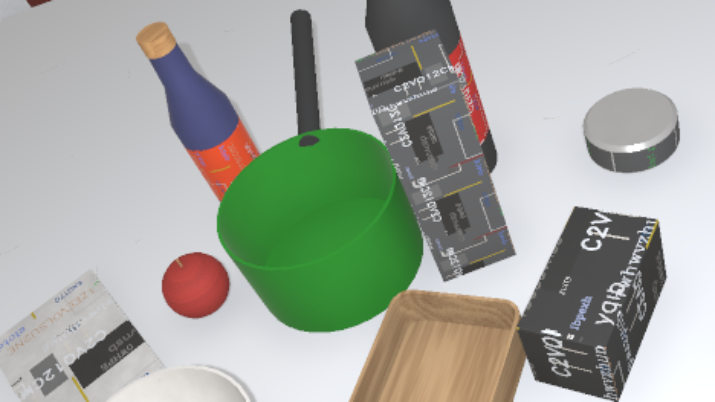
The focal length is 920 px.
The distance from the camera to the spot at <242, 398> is 74.2 centimeters.
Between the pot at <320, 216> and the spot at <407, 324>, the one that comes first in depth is the spot at <407, 324>.
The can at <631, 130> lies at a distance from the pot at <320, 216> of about 31.4 centimeters.
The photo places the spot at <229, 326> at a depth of 87.4 centimeters.
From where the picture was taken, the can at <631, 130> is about 82.5 centimeters away.
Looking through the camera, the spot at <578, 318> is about 65.9 centimeters away.
